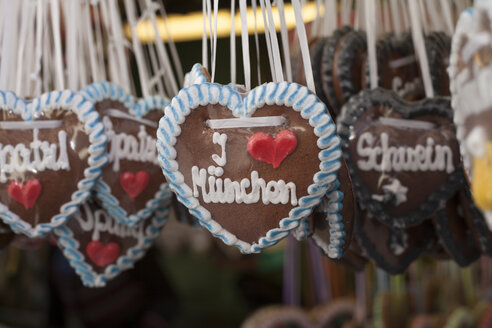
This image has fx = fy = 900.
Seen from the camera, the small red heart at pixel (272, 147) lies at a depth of 73.2 centimeters.
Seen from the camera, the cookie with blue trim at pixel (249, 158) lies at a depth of 74.2 centimeters.
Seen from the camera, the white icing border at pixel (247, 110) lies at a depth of 73.7 centimeters.
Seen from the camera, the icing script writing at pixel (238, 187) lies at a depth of 75.0 centimeters.
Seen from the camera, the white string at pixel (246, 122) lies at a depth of 74.0 centimeters.
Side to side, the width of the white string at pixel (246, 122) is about 0.8 centimeters.
